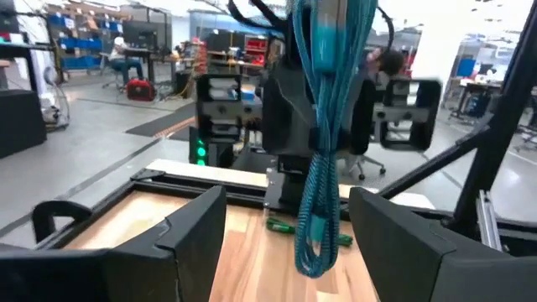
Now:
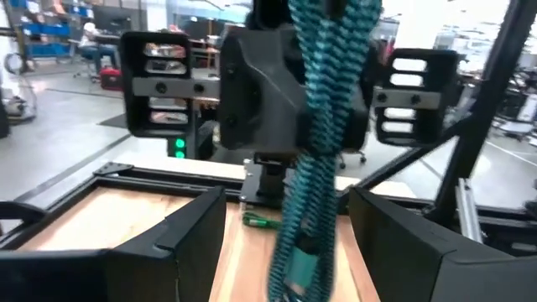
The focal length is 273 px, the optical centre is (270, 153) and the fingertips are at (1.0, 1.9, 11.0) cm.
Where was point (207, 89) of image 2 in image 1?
[253, 110]
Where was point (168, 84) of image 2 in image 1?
[227, 107]
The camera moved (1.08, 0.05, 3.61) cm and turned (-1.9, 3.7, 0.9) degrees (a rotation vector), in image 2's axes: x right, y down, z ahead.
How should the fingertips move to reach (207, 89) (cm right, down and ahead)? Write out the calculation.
Match in image 1: (253, 110)
Lens distortion: small
With the camera's turn undone = (253, 110) rotated by (1.9, -3.7, -0.9) degrees = (234, 101)
Disparity in x = 234 - 207 = 27 px
Pixels from centre = 234 - 270 = -36 px
Depth = (focal length · move right - pixels from centre · move ahead) / disparity = (273 · 1.08 - (-36) · 3.61) / 27 = (294.84 - (-129.96)) / 27 = 424.8 / 27 = 15.7 cm
Right of the camera = (x - centre x) · depth / focal length = (207 - 270) · 15.7 / 273 = -3.6 cm
Down from the camera = (y - centre y) · depth / focal length = (89 - 153) · 15.7 / 273 = -3.7 cm
Offset = (right, down, depth) - fingertips = (-3.6, -3.7, 15.7) - (1.0, 1.9, 11.0) = (-4.6, -5.6, 4.7) cm
Between the fingers? no
